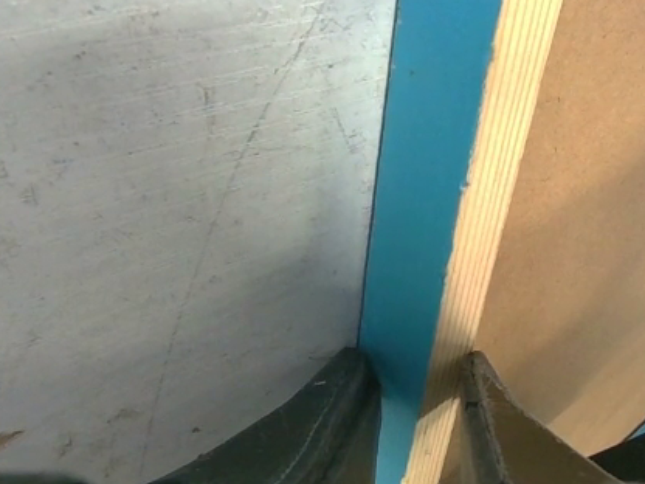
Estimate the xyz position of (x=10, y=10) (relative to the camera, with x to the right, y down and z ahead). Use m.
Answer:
(-0.031, -0.023, 0.076)

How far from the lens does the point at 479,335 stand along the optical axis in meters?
0.166

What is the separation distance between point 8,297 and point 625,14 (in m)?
0.125

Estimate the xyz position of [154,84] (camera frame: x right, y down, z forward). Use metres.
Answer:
(-0.020, -0.019, 0.089)

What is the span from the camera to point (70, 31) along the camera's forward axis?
80mm

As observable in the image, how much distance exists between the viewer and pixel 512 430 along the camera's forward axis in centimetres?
9.0

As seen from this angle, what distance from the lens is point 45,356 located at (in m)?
0.100

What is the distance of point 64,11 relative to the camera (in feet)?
0.258

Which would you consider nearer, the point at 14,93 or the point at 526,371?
the point at 14,93

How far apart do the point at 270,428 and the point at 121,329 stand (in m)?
0.027

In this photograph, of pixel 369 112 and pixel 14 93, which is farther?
pixel 369 112

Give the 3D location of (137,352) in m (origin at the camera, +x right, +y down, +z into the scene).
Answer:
(-0.028, 0.017, 0.110)

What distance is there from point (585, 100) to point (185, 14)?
92 millimetres

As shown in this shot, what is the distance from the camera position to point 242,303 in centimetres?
11.9

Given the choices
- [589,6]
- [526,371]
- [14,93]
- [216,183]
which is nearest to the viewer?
[14,93]

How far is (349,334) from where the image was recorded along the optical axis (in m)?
0.144

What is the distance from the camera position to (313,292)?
130mm

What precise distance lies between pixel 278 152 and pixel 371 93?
19 mm

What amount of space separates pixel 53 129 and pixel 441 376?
9.1 cm

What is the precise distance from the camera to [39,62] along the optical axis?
0.262ft

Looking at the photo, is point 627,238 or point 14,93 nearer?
point 14,93

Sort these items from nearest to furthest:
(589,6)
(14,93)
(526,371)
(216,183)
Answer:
(14,93) < (216,183) < (589,6) < (526,371)

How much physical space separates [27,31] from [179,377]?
2.40 inches
